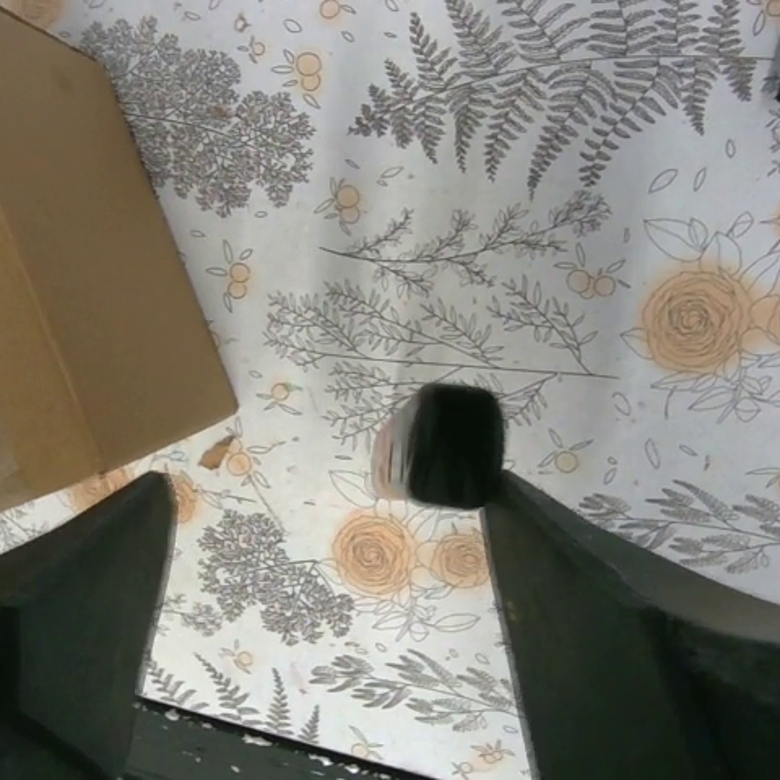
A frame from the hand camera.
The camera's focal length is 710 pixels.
The side of the gripper that the box near column 33, row 369 is on is the left.
Moving straight along its axis, the tool tip reaches the level of the box near column 33, row 369 after 0.065 metres.
